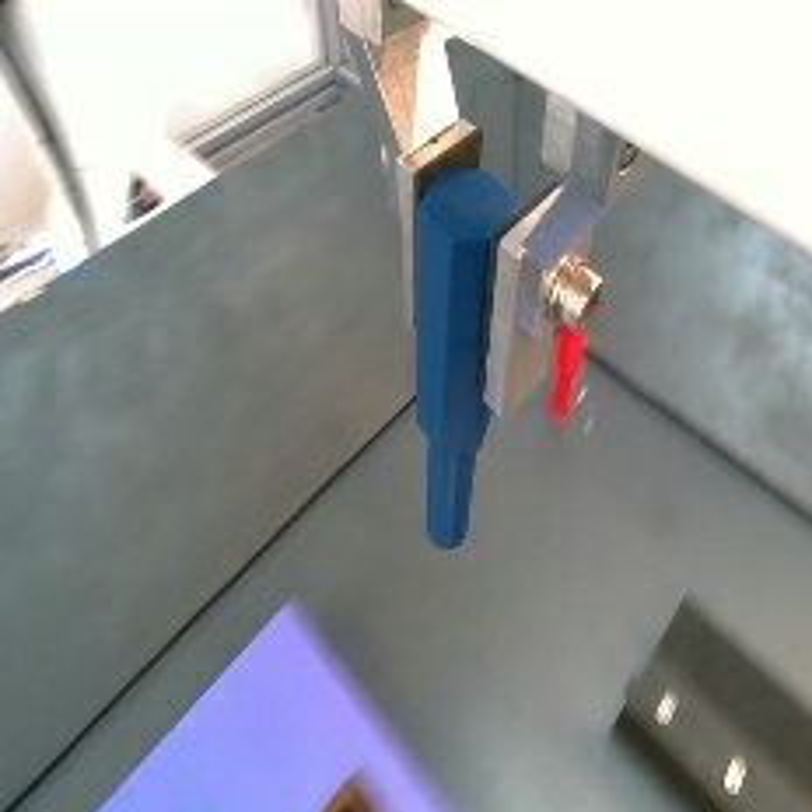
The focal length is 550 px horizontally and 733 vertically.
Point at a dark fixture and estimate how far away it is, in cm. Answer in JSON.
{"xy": [736, 740], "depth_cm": 37.5}
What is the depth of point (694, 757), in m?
0.336
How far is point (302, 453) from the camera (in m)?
0.473
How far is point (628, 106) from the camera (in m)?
0.074
